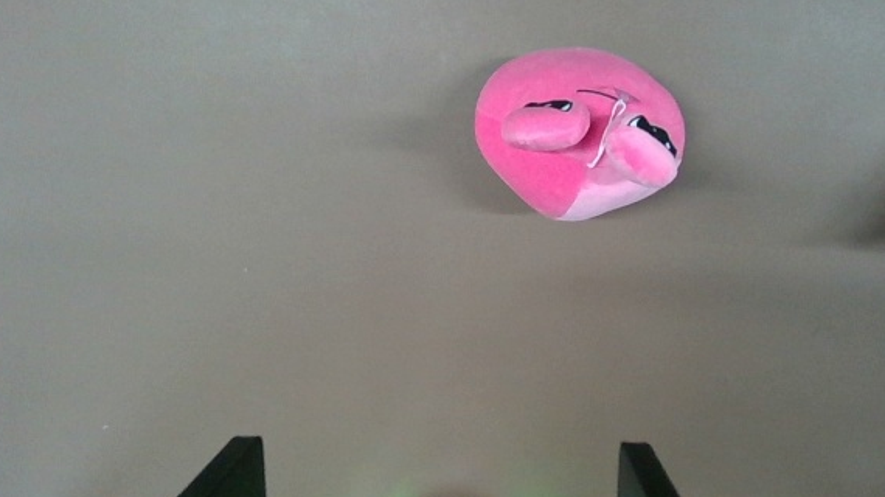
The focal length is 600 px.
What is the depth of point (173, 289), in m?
0.688
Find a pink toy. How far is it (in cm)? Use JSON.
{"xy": [579, 129], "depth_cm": 41.6}
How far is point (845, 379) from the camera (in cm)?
65.0
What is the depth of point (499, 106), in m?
0.513
